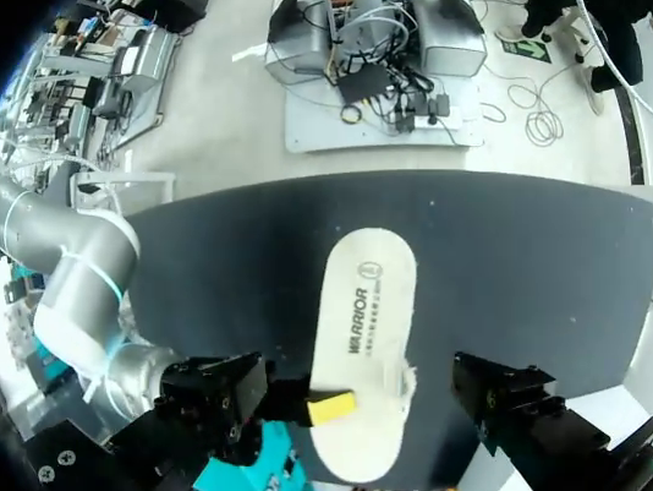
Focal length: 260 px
Not the pixel distance, the real one: how far is point column 212, row 129 from point column 224, row 148, in m? A rough figure will do. Leave out the unit.
Answer:
0.17
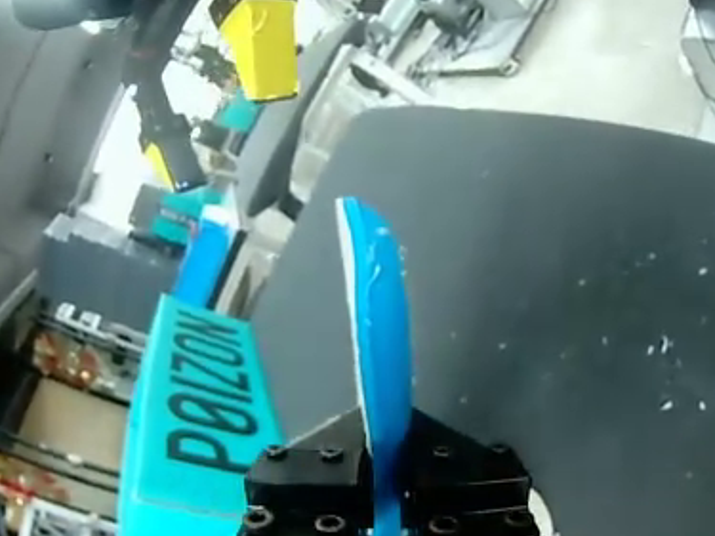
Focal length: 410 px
Not the pixel distance, the real one: how far is point column 408, row 166 from point column 84, row 58, in m? A rough figure will do. Leave out the unit.
Answer:
5.48
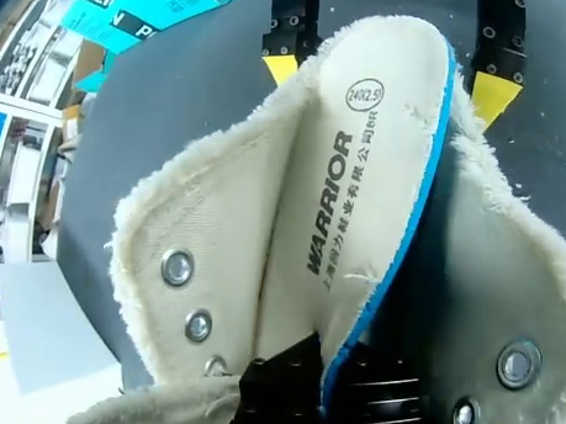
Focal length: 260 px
Not the pixel distance, the real one: how far is point column 461, row 160 from point column 392, row 255, in m? A rough figure will do. Leave out the unit.
Answer:
0.04
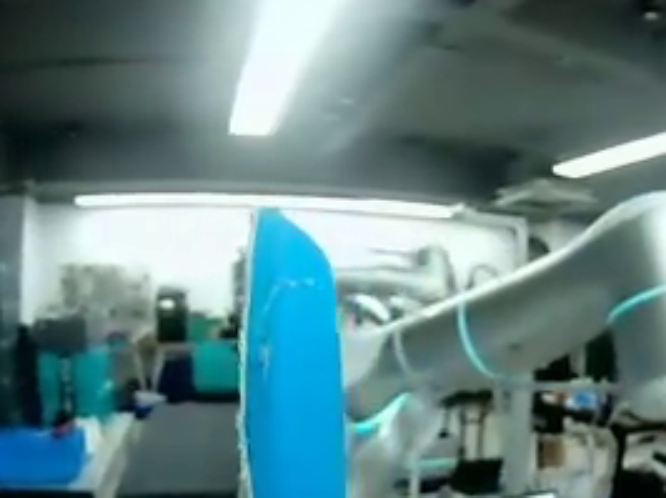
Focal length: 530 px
Not the pixel distance, the real one: how far is point column 128, row 223 from point column 577, row 33, in m? A rough figure will do. Leave out the unit.
Answer:
4.56
